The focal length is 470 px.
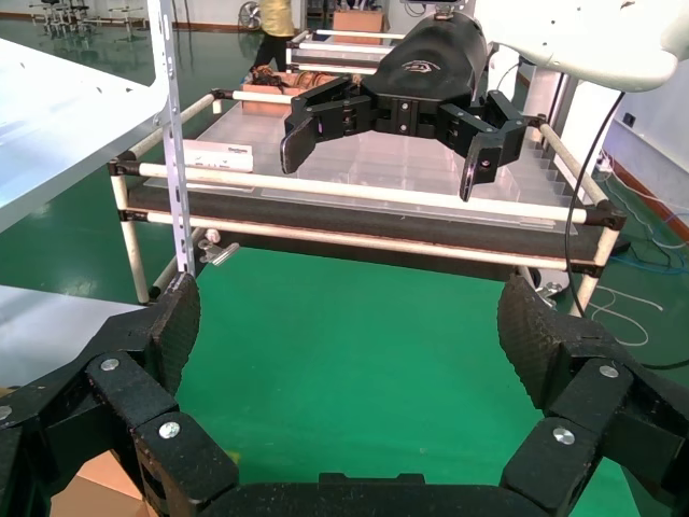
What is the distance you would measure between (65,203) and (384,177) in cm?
230.1

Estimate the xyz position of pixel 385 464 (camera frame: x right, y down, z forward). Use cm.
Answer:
(4.6, 23.4, 52.9)

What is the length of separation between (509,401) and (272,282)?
39.6cm

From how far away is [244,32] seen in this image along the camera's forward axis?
17.860ft

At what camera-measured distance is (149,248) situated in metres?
2.20

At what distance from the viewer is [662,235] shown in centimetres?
285.8

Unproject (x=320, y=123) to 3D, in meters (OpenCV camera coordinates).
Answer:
(-0.017, -0.090, 0.313)

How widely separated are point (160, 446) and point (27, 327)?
1.03 m

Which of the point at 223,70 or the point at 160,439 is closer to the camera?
the point at 160,439

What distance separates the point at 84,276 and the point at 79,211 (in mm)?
648

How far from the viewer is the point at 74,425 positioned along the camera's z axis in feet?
0.32

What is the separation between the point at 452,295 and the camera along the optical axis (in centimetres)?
78.3

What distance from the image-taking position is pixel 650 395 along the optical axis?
10.4cm

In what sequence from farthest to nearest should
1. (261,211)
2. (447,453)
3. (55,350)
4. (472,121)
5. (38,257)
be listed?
(38,257) > (261,211) > (55,350) > (447,453) > (472,121)

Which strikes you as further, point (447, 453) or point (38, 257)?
point (38, 257)

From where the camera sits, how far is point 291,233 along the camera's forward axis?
1091mm

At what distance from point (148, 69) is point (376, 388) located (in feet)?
14.09

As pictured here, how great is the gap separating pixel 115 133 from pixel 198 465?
0.56 meters

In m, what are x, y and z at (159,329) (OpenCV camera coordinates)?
(-0.049, 0.019, 0.122)

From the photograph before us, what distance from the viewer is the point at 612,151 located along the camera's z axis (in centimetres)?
374.7

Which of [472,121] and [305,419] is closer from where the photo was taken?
[472,121]

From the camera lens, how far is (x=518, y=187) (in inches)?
46.46

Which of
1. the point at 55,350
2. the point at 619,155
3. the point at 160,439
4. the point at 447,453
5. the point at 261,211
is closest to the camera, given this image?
the point at 160,439
